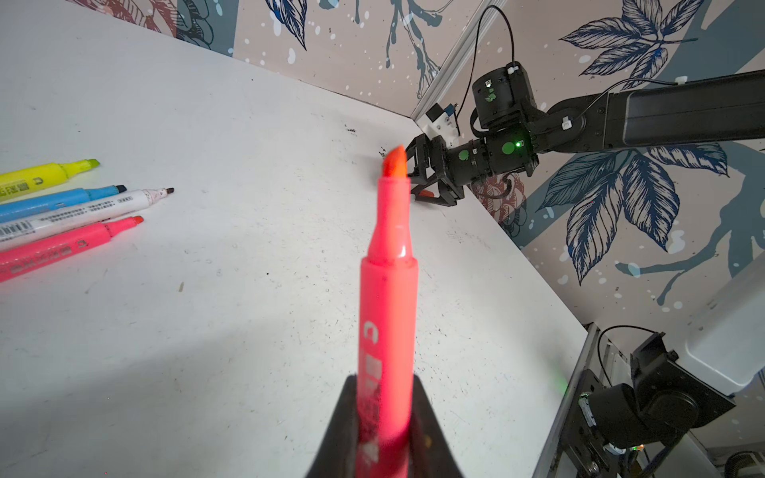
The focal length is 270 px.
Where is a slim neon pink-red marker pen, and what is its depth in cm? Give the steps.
Location: (389, 264)
Edge pixels: (359, 311), (415, 313)
Size in pixels = √((415 − 359)² + (313 − 311)²) = 56 px
Actual size ≈ 1.4 cm
Distance from the camera = focal length × actual size / size in pixels = 270 × 1.4 / 56 = 6.8 cm
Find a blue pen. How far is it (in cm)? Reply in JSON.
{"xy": [75, 196], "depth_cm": 20.1}
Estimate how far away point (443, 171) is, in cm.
38.5
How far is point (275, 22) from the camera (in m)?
0.522
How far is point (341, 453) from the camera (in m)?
0.055
